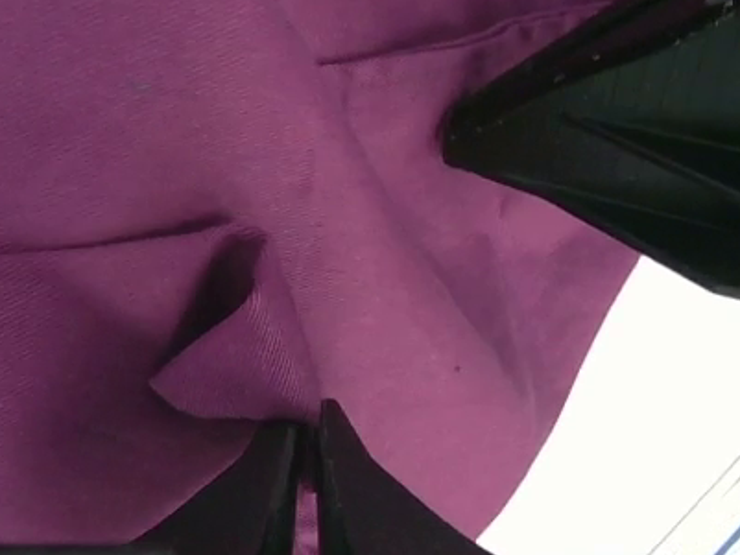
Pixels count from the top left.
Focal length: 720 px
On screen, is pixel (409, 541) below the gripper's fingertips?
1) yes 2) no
1

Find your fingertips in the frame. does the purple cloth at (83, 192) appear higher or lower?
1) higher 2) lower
1

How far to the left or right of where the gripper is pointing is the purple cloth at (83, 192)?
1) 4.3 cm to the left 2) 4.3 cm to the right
1

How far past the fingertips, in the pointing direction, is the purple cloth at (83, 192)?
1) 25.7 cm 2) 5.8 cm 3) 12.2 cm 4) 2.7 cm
4

